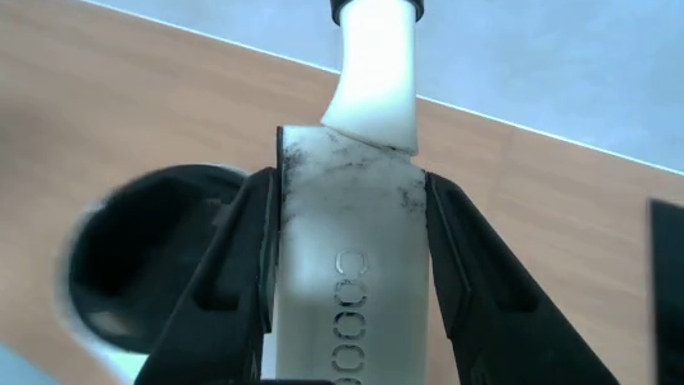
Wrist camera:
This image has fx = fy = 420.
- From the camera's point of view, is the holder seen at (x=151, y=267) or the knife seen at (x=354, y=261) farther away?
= holder
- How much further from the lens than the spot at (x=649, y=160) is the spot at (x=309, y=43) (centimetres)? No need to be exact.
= 11
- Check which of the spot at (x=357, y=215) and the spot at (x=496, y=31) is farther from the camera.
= spot at (x=496, y=31)
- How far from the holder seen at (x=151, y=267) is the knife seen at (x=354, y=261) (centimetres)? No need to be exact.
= 21
